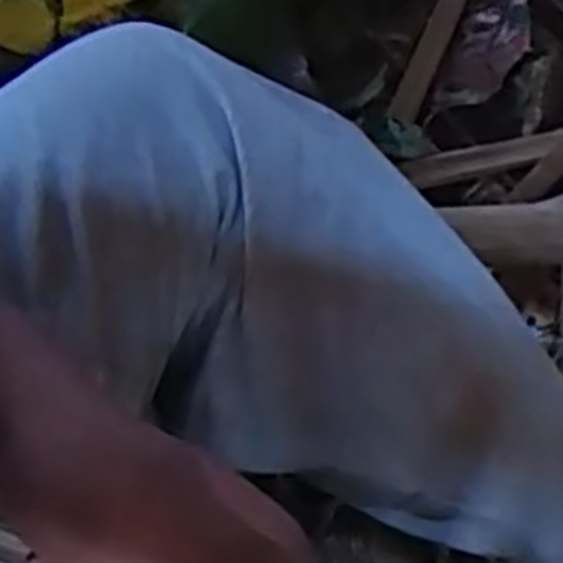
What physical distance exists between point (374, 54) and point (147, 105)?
35.2cm

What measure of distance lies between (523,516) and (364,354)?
13.2 centimetres

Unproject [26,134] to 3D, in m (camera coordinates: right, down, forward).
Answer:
(-0.128, -0.074, 0.536)

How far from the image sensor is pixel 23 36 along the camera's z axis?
72.0cm

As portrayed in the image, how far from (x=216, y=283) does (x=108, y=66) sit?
128 mm

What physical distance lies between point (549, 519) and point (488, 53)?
0.417m

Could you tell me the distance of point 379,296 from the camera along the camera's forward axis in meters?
0.570

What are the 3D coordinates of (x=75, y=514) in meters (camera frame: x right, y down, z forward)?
(-0.052, 0.059, 0.267)

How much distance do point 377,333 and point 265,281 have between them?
0.222ft

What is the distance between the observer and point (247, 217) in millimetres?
555

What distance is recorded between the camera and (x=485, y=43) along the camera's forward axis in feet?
2.822

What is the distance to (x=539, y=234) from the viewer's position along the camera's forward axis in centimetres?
69.7

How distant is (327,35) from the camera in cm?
85.7

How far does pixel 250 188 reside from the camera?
1.830 feet

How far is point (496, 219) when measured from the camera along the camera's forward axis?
2.295ft

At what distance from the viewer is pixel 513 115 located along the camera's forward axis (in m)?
0.832

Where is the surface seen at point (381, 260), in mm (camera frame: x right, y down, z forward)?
(55, -12, 580)

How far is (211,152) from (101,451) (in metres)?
0.297
